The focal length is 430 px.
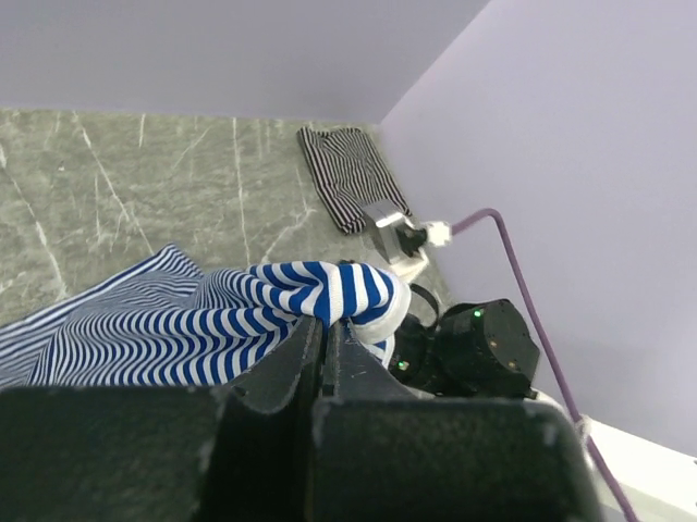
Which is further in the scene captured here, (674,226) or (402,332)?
(674,226)

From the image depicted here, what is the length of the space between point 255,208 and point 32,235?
298mm

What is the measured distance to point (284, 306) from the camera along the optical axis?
0.147 m

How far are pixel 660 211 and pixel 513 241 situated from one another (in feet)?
0.728

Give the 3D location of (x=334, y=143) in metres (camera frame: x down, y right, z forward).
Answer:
(-0.233, -0.023, 0.823)

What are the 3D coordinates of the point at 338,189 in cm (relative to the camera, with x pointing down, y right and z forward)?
(-13.5, -1.6, 77.8)

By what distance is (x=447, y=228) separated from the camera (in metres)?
0.320

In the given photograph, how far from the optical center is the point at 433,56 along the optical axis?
0.812m

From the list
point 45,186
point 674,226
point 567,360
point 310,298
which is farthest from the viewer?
point 567,360

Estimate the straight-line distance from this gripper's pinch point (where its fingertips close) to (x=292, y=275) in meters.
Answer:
0.019

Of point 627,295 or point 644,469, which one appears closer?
point 644,469

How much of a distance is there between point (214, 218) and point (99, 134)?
19.2 centimetres

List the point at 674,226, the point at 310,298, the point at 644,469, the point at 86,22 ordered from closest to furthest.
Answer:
1. the point at 310,298
2. the point at 644,469
3. the point at 86,22
4. the point at 674,226

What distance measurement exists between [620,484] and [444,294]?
53.6 centimetres

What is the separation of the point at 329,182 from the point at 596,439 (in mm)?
570

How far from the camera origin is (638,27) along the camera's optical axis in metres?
0.576

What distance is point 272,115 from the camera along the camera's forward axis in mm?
786

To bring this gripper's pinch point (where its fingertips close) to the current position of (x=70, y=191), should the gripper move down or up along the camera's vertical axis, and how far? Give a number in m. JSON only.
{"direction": "up", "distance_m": 0.110}

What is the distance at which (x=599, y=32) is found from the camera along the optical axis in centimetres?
61.1

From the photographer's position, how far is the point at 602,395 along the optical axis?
2.268 ft

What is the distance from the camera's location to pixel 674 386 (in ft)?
2.010

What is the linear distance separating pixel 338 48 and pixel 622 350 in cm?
65.9

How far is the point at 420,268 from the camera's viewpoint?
334mm

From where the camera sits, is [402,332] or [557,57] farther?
[557,57]

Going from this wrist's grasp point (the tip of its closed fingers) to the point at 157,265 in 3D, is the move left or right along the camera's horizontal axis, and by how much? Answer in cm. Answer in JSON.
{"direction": "left", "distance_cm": 24.3}

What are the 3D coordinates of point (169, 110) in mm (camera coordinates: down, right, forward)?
(-242, -280, 666)

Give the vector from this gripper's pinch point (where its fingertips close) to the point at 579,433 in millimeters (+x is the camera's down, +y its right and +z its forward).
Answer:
(126, 202, 207)
